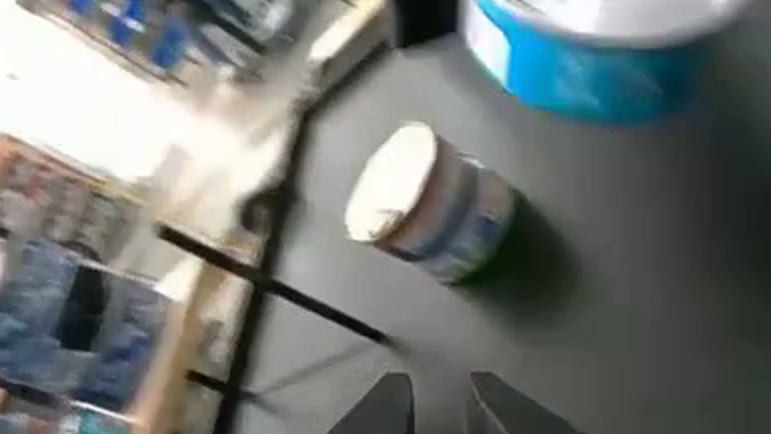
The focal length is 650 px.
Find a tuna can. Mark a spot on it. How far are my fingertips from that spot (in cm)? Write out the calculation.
Where the fingertips would meet: at (440, 399), depth ≈ 11.0 cm
Tuna can: at (595, 9), depth ≈ 18.7 cm
Forward = object depth - fingertip depth = 18.7 - 11.0 = 7.7 cm
Right of the fingertips ≈ 5.2 cm
Down from the fingertips ≈ -10.0 cm
Total distance = √(forward² + right² + down²) = √(7.7² + 5.2² + (-10.0)²) = 13.7 cm
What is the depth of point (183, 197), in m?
5.11
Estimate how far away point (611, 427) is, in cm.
30.0
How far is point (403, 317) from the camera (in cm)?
47.9
